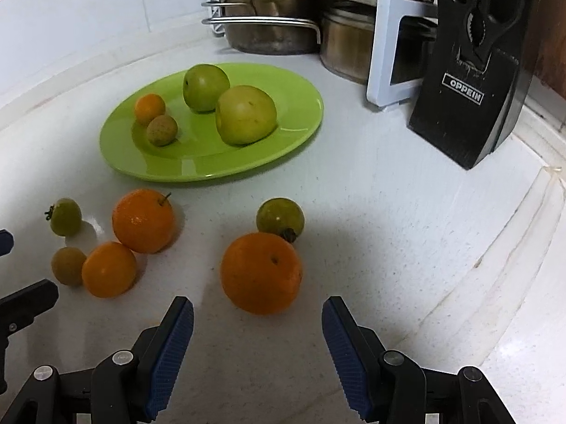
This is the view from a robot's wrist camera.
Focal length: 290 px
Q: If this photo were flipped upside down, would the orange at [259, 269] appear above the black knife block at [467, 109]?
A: Yes.
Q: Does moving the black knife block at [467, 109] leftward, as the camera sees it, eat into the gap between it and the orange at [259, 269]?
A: Yes.
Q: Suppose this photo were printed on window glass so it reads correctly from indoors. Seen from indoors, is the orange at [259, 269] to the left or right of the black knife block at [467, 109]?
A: Left.
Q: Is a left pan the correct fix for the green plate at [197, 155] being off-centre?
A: Yes.
